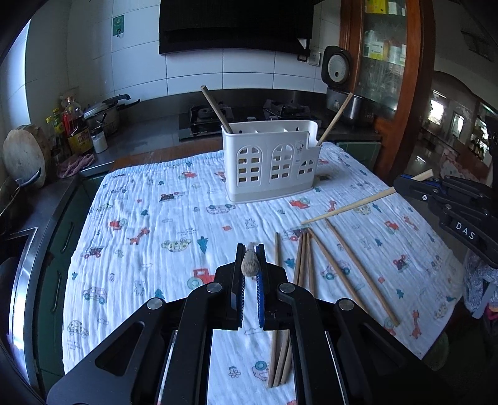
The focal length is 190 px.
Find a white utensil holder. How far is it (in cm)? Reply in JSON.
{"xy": [270, 158], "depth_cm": 32.9}
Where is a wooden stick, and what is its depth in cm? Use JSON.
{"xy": [391, 189], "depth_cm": 17.0}
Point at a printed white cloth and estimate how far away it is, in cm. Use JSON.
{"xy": [161, 225], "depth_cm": 32.4}
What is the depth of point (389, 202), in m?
0.391
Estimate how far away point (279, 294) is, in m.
0.070
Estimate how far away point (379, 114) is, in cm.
93.6
